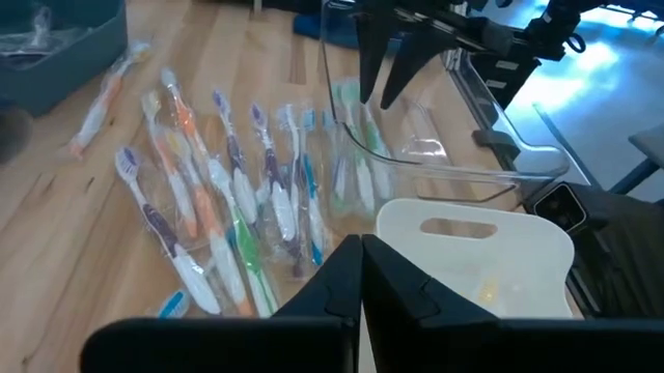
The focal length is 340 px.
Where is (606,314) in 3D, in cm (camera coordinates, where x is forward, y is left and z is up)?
(28.4, -23.2, -10.7)

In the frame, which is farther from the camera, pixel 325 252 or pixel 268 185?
pixel 268 185

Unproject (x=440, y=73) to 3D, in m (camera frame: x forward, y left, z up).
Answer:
(0.522, -0.166, 0.182)

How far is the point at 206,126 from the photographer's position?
33.9 cm

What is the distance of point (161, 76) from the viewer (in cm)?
37.5

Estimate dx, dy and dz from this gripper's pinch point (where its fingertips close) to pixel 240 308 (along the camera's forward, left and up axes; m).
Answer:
(0.115, 0.073, -0.061)

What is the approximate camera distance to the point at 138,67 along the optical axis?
1.237ft

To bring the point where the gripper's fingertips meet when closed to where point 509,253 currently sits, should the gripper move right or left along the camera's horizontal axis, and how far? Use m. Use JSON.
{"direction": "right", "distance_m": 0.120}

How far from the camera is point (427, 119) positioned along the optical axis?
43.0 centimetres

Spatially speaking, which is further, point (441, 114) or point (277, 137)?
point (441, 114)

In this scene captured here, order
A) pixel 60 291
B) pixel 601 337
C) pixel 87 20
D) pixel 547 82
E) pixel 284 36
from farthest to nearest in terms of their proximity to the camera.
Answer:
1. pixel 547 82
2. pixel 284 36
3. pixel 87 20
4. pixel 60 291
5. pixel 601 337

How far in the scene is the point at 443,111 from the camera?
0.451 m

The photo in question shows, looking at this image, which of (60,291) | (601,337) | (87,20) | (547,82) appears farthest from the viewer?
(547,82)

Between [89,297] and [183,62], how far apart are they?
0.293m

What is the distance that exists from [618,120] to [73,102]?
3.172m

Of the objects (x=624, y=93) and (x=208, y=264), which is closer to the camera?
(x=208, y=264)

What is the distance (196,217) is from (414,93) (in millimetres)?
335

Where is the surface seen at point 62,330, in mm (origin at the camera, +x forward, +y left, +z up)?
(200, 163, -84)

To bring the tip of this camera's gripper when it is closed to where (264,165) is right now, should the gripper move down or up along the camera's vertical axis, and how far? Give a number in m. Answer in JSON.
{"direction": "up", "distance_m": 0.042}

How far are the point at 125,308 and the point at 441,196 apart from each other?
285 mm

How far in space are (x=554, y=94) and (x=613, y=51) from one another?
1.656 m

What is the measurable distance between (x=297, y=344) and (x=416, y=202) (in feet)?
0.636

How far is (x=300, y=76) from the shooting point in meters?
0.435

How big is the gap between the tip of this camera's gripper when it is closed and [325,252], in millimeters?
159

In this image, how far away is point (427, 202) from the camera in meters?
0.220

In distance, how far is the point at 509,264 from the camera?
0.252 meters

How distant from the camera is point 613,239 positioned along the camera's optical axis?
0.981ft
